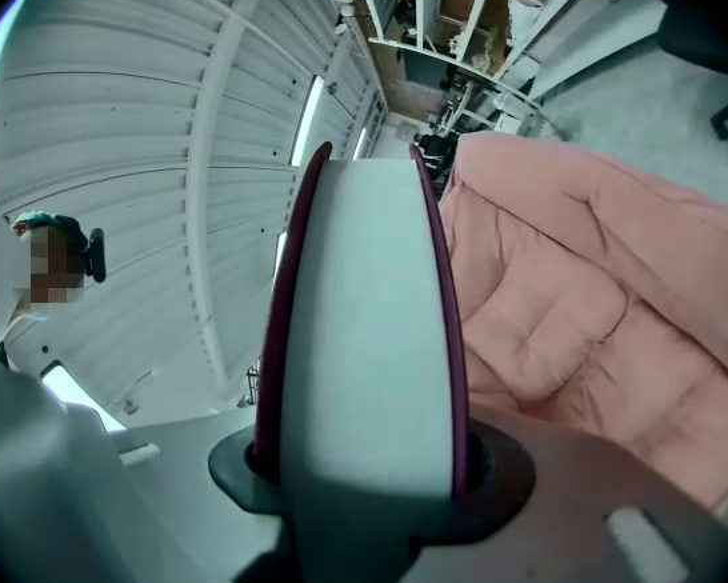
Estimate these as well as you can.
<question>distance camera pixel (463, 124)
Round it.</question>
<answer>337 centimeters</answer>
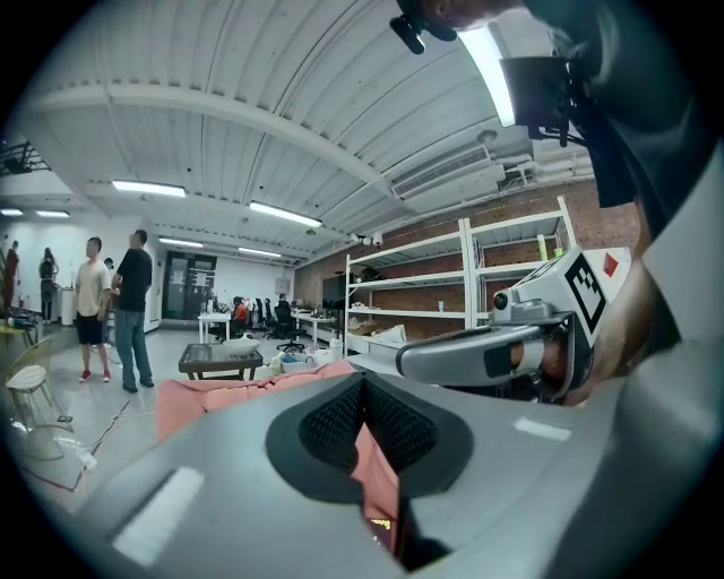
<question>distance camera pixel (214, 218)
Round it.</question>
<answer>308 centimeters</answer>
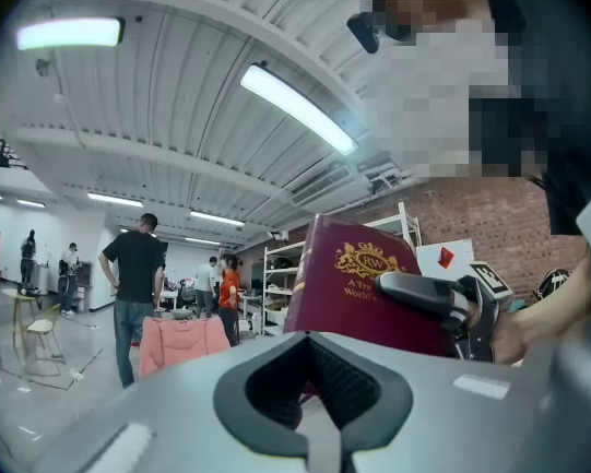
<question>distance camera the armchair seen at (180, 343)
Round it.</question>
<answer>96 centimeters</answer>
